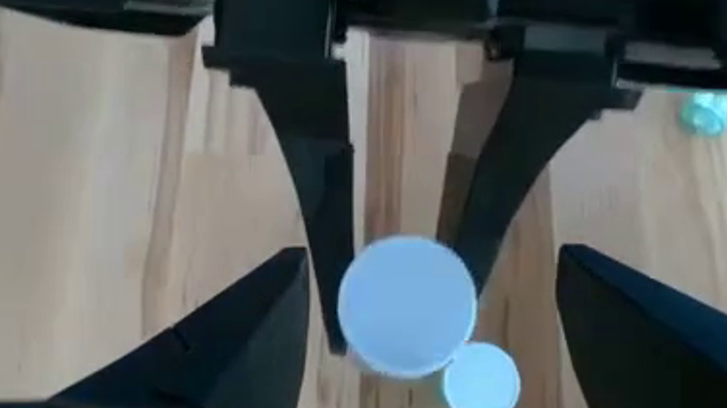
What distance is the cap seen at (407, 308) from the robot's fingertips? 14 mm
